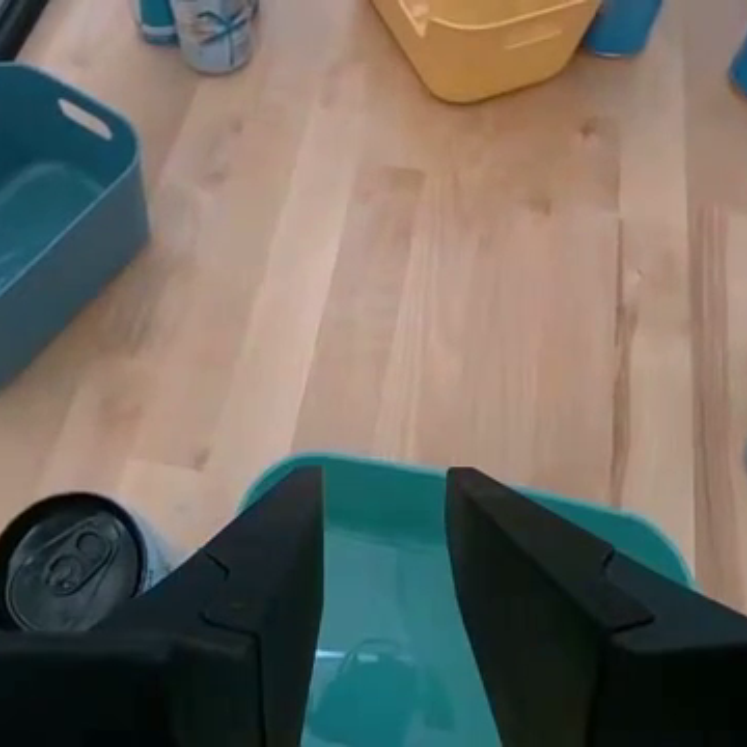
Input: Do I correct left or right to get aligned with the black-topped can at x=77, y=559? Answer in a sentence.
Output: I'd say left.
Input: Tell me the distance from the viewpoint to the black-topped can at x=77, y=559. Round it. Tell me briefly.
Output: Maybe 9 inches.
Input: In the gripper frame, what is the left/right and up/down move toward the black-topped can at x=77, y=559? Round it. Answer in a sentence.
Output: Move the gripper 4 inches to the left and 3 inches down.
